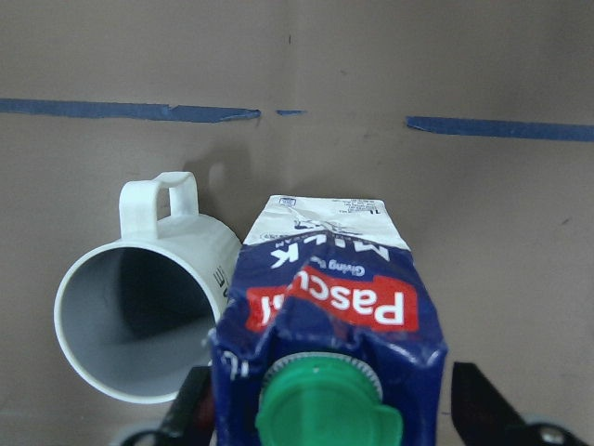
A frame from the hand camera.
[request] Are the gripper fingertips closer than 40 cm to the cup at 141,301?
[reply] yes
